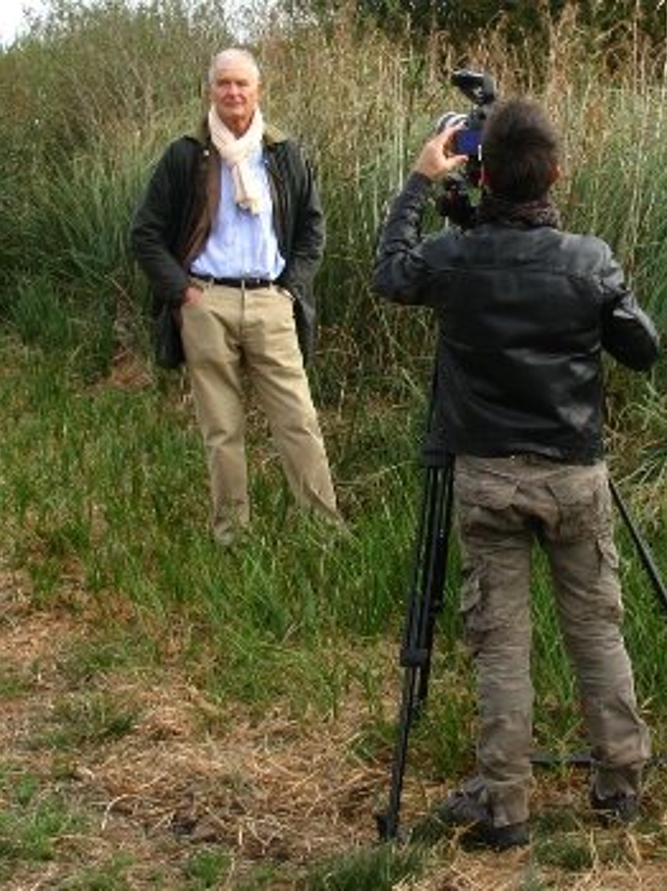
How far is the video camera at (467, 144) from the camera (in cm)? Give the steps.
Edges: (474, 68), (457, 225)
True size ≈ 38.3 cm
Apparent size = sqrt((474 - 457)^2 + (225 - 68)^2) = 158 px
Focal length ≈ 1840 px
Distance from the camera = focal length * true size / apparent size = 1840 * 38.3 / 158 = 446.0 cm
